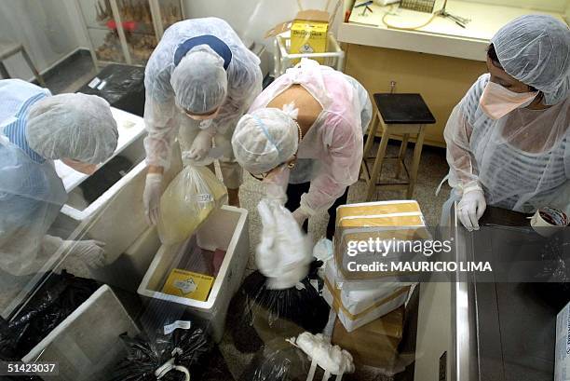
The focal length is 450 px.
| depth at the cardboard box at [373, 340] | 7 ft |
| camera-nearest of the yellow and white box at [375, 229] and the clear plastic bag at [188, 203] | The yellow and white box |
